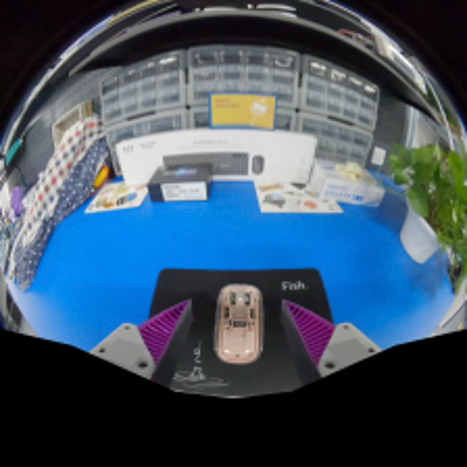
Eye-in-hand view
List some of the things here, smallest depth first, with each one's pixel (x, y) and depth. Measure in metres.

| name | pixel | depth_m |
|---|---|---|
| black mouse pad | [199, 370] | 0.171 |
| transparent pink computer mouse | [238, 330] | 0.190 |
| yellow box | [226, 109] | 0.343 |
| small black box | [190, 182] | 0.382 |
| white tissue box | [326, 182] | 0.391 |
| clear plastic drawer organizer | [171, 119] | 0.408 |
| clear plastic drawer organizer | [199, 117] | 0.408 |
| white keyboard box | [238, 155] | 0.427 |
| sticker sheet | [276, 197] | 0.428 |
| sticker sheet | [115, 197] | 0.441 |
| clear plastic drawer organizer | [336, 142] | 0.445 |

